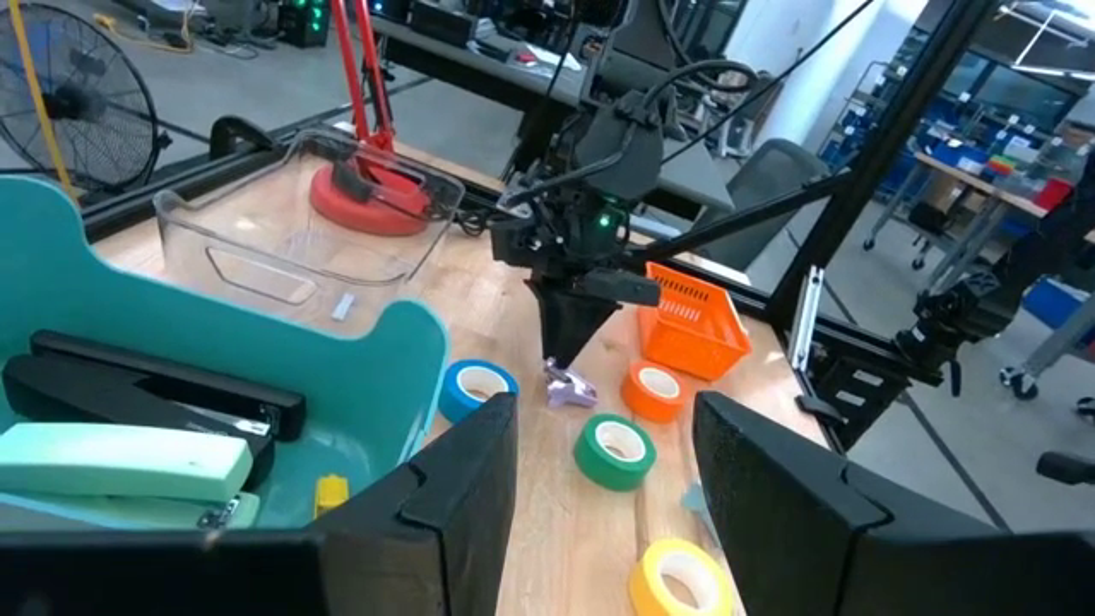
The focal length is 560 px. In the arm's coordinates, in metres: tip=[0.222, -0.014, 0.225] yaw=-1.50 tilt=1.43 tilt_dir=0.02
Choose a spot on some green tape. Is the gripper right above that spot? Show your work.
Green tape: at (613, 447)
Spot straight below the gripper: below the image
Offset right in the image: about 0.115 m
Offset up in the image: about 0.247 m
Image right, in the arm's axes = (cos(yaw), sin(yaw)) = (cos(-1.50), sin(-1.50)) = (0.071, -0.997)
Image up, in the arm's axes = (-sin(yaw), cos(yaw)) = (0.997, 0.071)
Move = offset right * image right + offset up * image up = 0.115 * (0.071, -0.997) + 0.247 * (0.997, 0.071) = (0.254, -0.097) m
Target = tip + move = (0.222, -0.014) + (0.254, -0.097) = (0.476, -0.111) m
Length of the move = sqrt(0.254^2 + (-0.097)^2) = 0.272 m
Lined up (within 0.02 m)? 0.272 >= 0.02, so no
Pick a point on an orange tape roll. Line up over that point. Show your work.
Orange tape roll: at (652, 392)
Spot straight below the gripper: below the image
Offset right in the image: about 0.161 m
Offset up in the image: about 0.333 m
Image right, in the arm's axes = (cos(yaw), sin(yaw)) = (cos(-1.50), sin(-1.50)) = (0.071, -0.997)
Image up, in the arm's axes = (-sin(yaw), cos(yaw)) = (0.997, 0.071)
Move = offset right * image right + offset up * image up = 0.161 * (0.071, -0.997) + 0.333 * (0.997, 0.071) = (0.343, -0.137) m
Target = tip + move = (0.222, -0.014) + (0.343, -0.137) = (0.565, -0.151) m
Length of the move = sqrt(0.343^2 + (-0.137)^2) = 0.369 m
Lined up to begin with (within 0.02 m)? 0.369 >= 0.02, so no
